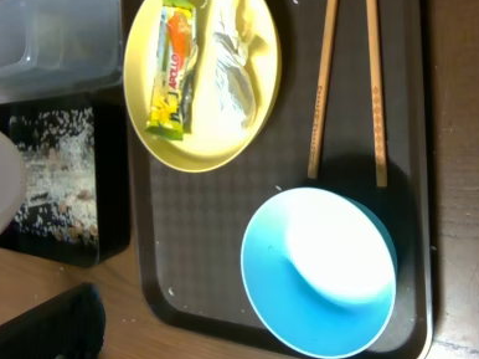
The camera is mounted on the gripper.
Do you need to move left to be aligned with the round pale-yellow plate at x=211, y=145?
Yes

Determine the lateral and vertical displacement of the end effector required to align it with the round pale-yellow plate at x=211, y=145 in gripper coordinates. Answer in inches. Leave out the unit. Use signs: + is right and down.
[-3.1, 2.6]

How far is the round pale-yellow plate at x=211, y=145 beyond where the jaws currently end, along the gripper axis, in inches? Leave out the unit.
11.0

